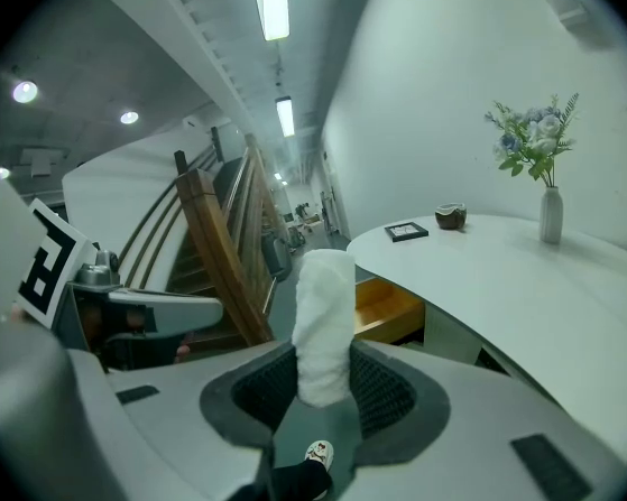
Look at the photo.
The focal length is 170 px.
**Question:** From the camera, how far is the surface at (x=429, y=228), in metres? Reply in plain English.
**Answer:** The camera is separated from the surface at (x=429, y=228) by 0.502 metres.

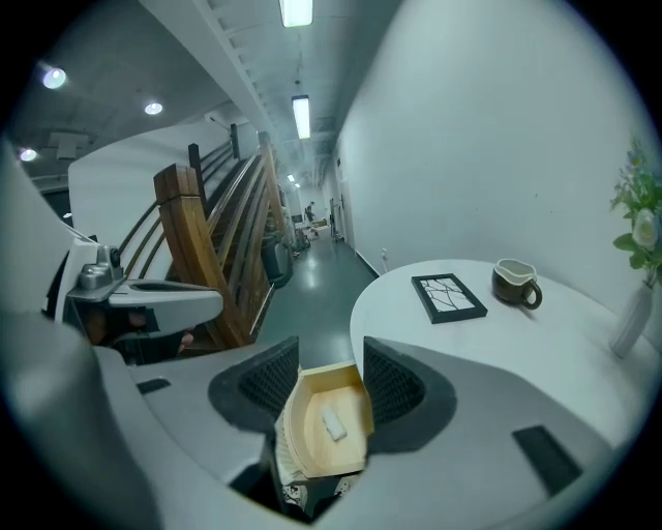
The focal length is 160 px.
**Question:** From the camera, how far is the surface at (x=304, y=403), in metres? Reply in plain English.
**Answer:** The camera is separated from the surface at (x=304, y=403) by 0.306 metres.

